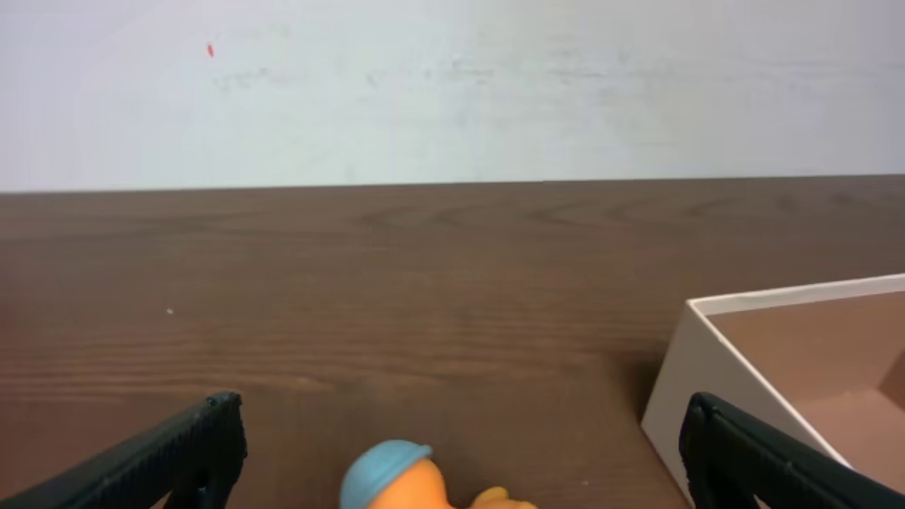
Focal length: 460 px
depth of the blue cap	8.5 in.
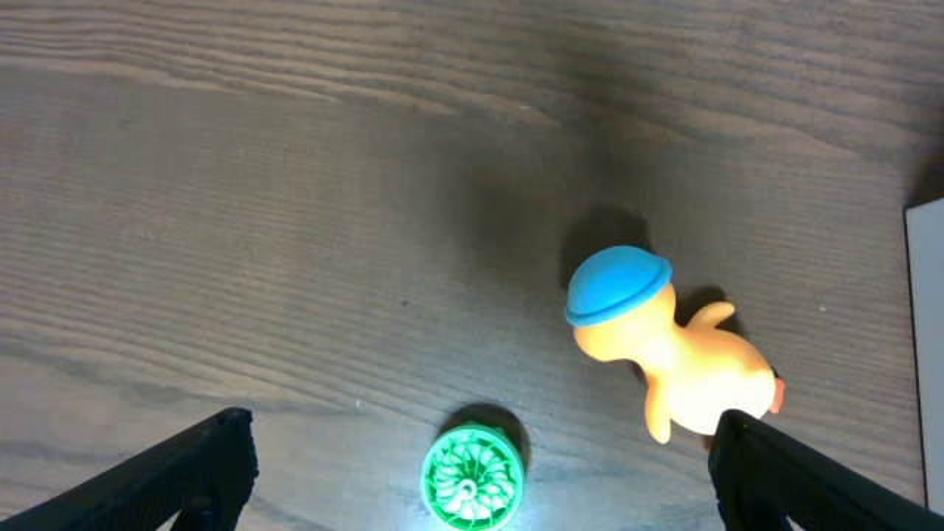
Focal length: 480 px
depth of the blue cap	8.4 in.
